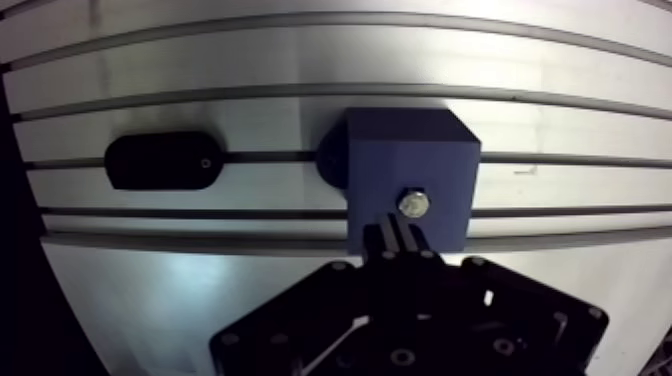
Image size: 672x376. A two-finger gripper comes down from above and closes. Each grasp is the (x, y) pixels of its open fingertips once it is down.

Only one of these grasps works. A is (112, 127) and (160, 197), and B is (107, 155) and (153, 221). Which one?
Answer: A

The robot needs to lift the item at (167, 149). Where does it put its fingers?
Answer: [[130, 123], [152, 194]]

